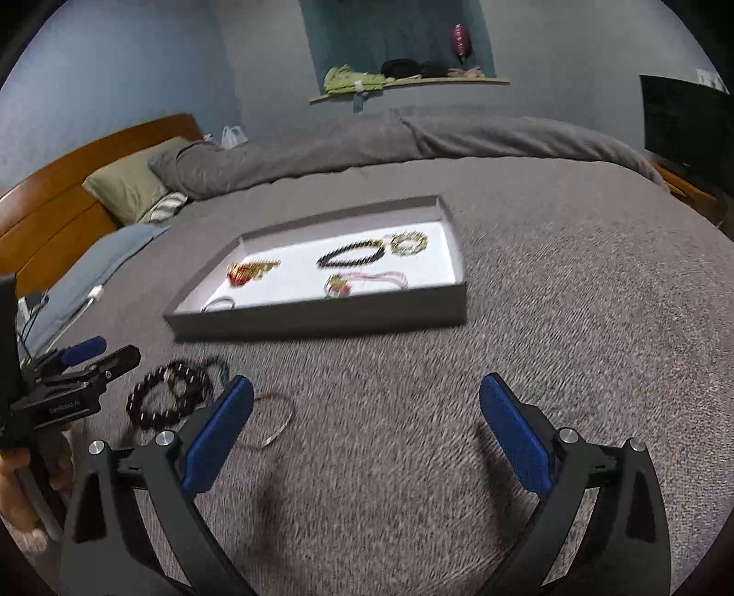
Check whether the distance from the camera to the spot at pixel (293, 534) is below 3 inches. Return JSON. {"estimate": false}
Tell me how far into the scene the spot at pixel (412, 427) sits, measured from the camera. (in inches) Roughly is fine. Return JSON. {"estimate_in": 5}
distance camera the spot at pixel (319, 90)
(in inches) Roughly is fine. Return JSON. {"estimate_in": 71}
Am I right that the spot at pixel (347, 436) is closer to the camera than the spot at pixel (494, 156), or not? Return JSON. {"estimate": true}
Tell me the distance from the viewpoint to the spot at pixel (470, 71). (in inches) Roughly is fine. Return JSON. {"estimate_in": 64}
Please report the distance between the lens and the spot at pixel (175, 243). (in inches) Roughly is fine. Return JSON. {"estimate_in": 23}
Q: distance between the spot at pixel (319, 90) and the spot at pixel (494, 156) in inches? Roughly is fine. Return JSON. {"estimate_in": 76}
